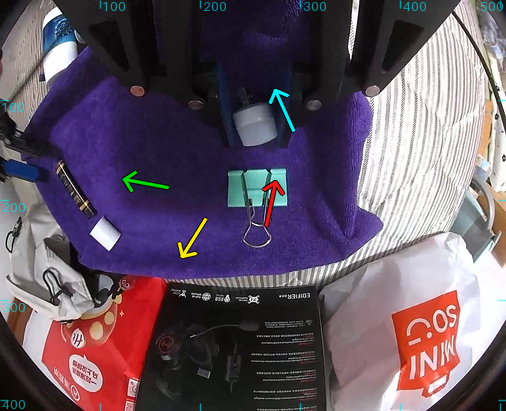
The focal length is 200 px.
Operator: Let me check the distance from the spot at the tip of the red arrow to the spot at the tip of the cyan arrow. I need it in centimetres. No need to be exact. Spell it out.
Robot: Six centimetres.
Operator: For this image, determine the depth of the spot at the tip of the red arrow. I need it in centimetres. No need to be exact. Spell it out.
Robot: Thirteen centimetres.
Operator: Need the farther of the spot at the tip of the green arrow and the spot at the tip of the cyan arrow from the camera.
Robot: The spot at the tip of the green arrow.
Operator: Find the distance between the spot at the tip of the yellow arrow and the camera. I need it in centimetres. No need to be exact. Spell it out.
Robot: Seventeen centimetres.
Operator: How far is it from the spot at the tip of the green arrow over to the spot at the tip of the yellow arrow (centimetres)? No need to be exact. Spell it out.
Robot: Nine centimetres.
